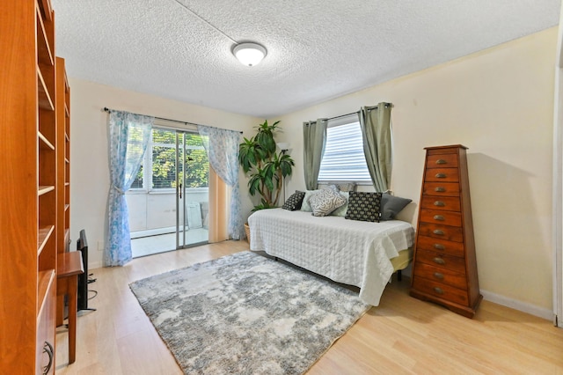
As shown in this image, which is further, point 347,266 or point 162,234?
point 162,234

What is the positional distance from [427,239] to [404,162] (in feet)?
3.36

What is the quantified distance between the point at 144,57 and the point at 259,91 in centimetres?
148

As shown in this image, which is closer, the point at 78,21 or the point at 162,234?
the point at 78,21

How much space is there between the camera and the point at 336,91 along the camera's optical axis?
3312mm

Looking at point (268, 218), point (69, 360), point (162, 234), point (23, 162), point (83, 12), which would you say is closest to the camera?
point (23, 162)

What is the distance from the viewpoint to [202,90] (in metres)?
3.22

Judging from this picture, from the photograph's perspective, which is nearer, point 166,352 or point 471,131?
point 166,352

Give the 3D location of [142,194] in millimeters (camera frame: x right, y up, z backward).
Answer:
(-2684, -144, -4312)

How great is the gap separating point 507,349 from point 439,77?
2543 mm

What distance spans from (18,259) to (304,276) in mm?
2474

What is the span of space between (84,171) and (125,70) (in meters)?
1.41

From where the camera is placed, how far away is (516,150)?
206cm

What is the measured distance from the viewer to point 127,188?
319 cm

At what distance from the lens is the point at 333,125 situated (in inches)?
142

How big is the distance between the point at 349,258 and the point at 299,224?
0.74 m

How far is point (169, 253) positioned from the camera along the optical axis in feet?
11.7

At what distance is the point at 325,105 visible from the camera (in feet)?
12.2

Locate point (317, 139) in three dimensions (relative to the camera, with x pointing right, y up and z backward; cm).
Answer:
(59, 79, -371)

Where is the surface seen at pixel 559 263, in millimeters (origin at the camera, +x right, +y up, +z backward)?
(2233, -610, -1797)

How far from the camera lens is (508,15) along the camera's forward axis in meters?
1.77

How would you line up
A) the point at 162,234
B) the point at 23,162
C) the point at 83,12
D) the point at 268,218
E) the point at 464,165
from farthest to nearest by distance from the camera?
the point at 162,234, the point at 268,218, the point at 464,165, the point at 83,12, the point at 23,162

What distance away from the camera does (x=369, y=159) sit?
3.06 meters
